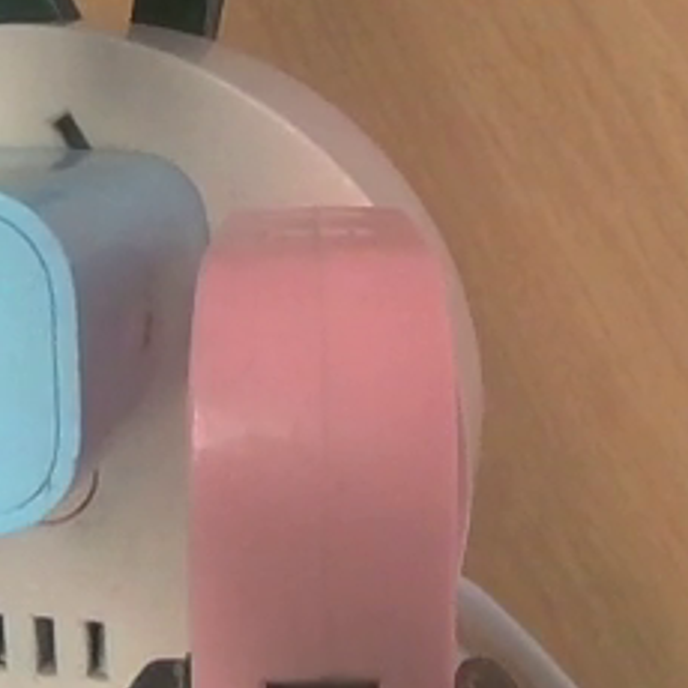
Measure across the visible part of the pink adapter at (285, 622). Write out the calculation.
Physical size ≈ 1.6 cm
Edges: (192, 622), (453, 622)
Size in pixels = 453 − 192 = 261 px
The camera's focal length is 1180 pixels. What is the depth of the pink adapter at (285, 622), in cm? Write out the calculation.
Distance from the camera = focal length × physical size ÷ size in pixels = 1180 × 1.6 ÷ 261 = 7.2 cm
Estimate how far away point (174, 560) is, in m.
0.14
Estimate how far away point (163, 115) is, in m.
0.14
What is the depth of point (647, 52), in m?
0.42
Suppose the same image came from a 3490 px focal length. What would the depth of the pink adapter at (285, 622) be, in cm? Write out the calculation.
Distance from the camera = focal length × physical size ÷ size in pixels = 3490 × 1.6 ÷ 261 = 21.4 cm
